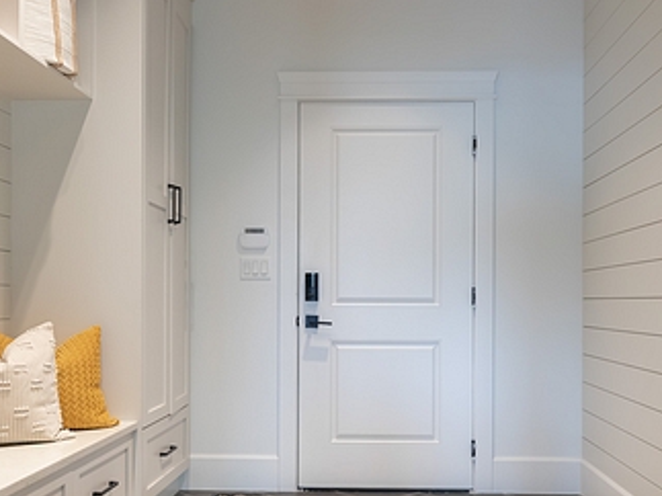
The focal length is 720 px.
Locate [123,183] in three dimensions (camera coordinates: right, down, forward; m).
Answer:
(-0.83, -0.26, 2.97)

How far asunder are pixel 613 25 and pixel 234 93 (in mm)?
1862

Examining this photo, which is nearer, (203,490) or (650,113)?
(650,113)

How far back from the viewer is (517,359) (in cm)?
361

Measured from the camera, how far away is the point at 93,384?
278cm

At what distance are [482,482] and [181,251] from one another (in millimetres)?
1917

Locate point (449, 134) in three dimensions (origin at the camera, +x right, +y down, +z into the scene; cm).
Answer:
(61, -58, 370)

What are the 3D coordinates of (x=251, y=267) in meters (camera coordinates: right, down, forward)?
(-0.41, 0.11, 3.72)

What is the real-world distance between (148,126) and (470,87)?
1.62m

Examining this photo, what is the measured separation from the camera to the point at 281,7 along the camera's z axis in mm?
3823

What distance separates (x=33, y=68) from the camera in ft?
8.60

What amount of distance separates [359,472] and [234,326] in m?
0.99

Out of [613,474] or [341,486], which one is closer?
[613,474]

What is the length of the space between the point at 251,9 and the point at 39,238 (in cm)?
165

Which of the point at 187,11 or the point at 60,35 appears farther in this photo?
the point at 187,11

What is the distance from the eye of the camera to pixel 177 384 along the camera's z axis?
135 inches

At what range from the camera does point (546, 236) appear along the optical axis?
3644 mm

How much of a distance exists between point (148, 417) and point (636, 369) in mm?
2015

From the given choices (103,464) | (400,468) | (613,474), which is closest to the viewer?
(103,464)

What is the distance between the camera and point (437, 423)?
362 centimetres

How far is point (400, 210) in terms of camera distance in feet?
12.1

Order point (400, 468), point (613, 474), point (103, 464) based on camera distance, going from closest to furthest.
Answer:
point (103, 464), point (613, 474), point (400, 468)

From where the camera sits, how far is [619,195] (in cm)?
307
